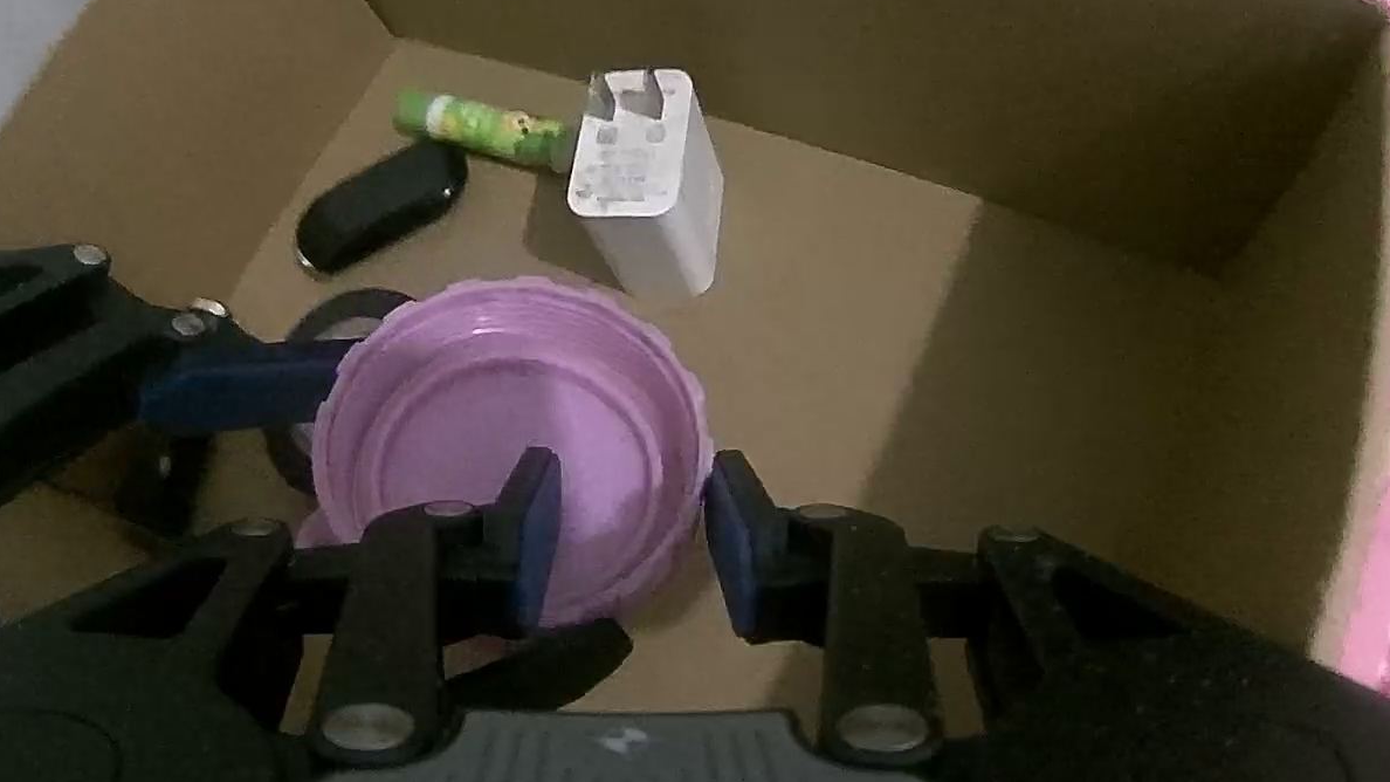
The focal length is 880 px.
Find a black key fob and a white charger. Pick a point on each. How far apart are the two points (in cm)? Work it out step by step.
Black key fob: pixel (394, 197), depth: about 27.6 cm
White charger: pixel (642, 182), depth: about 21.2 cm
Offset in the image plane: about 7.9 cm
Depth offset = 27.6 - 21.2 = 6.4 cm
Straight-line distance = sqrt(offset in the image plane^2 + depth offset^2) = sqrt(7.9^2 + 6.4^2) = 10.2 cm
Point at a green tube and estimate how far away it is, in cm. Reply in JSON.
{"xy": [480, 129], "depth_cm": 27.5}
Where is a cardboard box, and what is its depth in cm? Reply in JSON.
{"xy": [1058, 176], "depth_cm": 20.8}
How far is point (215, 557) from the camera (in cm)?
8.3
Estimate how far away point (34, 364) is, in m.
0.12
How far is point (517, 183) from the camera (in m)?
0.28
